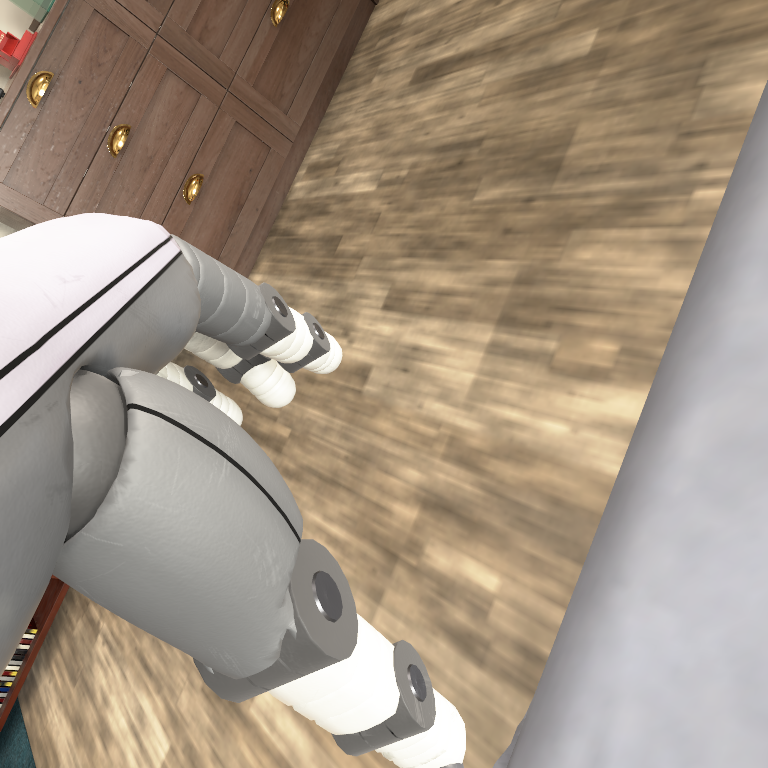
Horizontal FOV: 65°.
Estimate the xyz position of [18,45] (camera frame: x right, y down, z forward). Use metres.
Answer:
(-0.930, -0.861, 1.525)

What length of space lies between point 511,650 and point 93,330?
93.8cm

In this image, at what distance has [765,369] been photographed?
41.0 centimetres

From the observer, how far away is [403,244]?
1474mm

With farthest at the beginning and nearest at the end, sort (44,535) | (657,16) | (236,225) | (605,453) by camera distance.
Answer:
(236,225) > (657,16) > (605,453) > (44,535)

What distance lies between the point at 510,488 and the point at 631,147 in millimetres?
658

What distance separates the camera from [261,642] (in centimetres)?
8.8

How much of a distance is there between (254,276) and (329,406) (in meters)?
0.758

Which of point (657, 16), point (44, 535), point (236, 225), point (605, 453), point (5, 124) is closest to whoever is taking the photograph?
point (44, 535)

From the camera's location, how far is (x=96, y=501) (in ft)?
0.233

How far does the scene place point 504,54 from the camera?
1.479 metres

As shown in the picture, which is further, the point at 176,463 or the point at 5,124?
the point at 5,124

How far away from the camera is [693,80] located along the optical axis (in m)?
1.053

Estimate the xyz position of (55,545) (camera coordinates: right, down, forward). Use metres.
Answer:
(-0.035, 0.017, 0.063)

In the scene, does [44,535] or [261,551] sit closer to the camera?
[44,535]

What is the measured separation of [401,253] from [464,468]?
24.26 inches

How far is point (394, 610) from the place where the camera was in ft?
3.518

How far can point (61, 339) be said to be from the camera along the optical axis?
0.236 ft

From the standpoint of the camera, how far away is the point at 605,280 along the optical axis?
102.4 centimetres

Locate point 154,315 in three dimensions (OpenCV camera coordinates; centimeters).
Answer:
(-3.7, -1.1, 9.6)

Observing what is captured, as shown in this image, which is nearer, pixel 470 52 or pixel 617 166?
pixel 617 166

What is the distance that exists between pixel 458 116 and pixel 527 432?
0.910m

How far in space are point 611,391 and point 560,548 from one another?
255 mm
